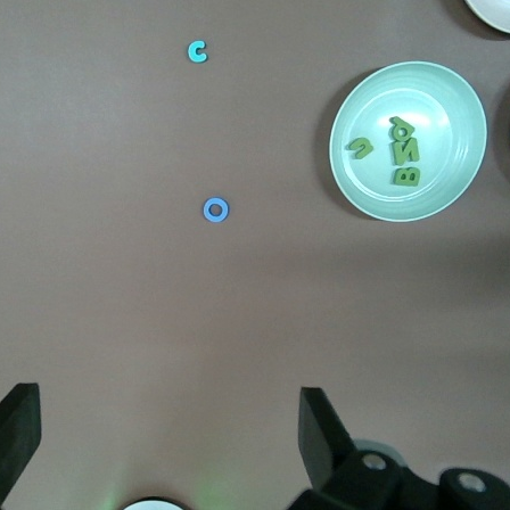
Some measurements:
Operator: the green plate located at (408, 133) how wide
A: 11.8cm B: 19.6cm C: 4.2cm D: 7.1cm
Robot: B
Operator: how far away is the green plate located at (408, 133) from the camera in this shot
A: 34.8cm B: 57.0cm C: 93.5cm
Robot: B
